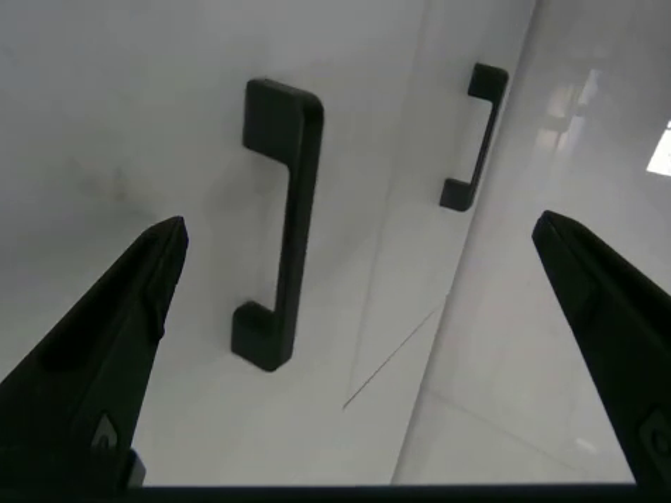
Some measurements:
* **viewer distance to the spot at (508,468) (centimetres):** 65
* **distance camera to the spot at (119,95) (centimetres):** 11
* **real distance the spot at (40,141) to the spot at (119,95) (centimetres):** 2
* **est. distance the spot at (35,282) to the spot at (175,165) (centimetres):** 5
* **the spot at (40,141) depth value (centimetres):** 10
* **shallower of the spot at (175,165) and the spot at (35,282):** spot at (35,282)
